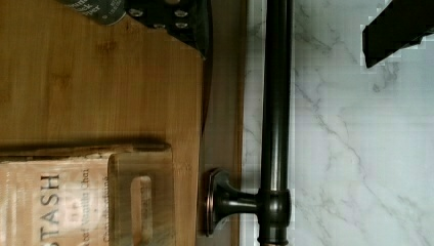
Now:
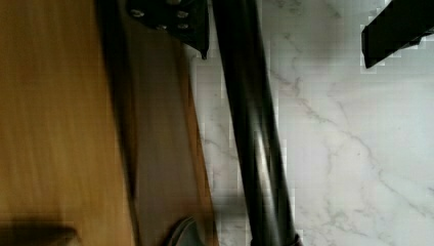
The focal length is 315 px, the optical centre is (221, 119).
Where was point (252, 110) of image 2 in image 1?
[277, 107]
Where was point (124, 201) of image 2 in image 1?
[198, 135]
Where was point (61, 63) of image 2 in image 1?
[183, 60]
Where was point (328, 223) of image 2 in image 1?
[319, 205]
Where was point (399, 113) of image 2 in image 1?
[386, 137]
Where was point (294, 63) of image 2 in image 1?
[318, 88]
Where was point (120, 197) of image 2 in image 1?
[196, 132]
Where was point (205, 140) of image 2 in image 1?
[245, 129]
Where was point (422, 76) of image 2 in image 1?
[408, 114]
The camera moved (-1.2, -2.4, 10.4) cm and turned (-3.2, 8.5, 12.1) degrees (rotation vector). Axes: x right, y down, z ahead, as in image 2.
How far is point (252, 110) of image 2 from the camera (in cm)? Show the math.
In image 1: (277, 107)
Lens distortion: small
Without the rotation = (277, 107) rotated by (3.2, -8.5, -12.1) degrees = (225, 83)
Parallax in x = 225 - 252 = -27 px
Pixels from centre = 225 - 221 = 4 px
Depth = (focal length × move right - pixels from centre × move ahead) / parallax = (315 × (-1.2) - 4 × 10.4) / (-27) = (-378 - 41.6) / (-27) = -419.6 / (-27) = 15.5 cm
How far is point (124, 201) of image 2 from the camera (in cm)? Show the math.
In image 1: (198, 135)
Lens distortion: small
Without the rotation = (198, 135) rotated by (3.2, -8.5, -12.1) degrees = (153, 127)
Parallax in y = 127 - 201 = -74 px
Pixels from centre = 127 - 119 = 8 px
Depth = (focal length × move down - pixels from centre × move ahead) / parallax = (315 × (-2.4) - 8 × 10.4) / (-74) = (-756 - 83.2) / (-74) = -839.2 / (-74) = 11.3 cm
